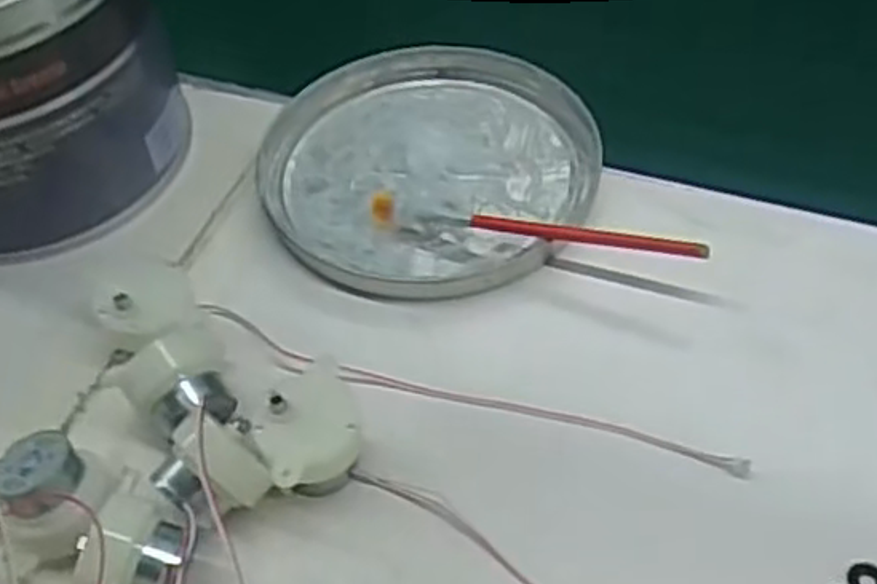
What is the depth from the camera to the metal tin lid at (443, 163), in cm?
40.6
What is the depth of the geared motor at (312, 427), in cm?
31.0
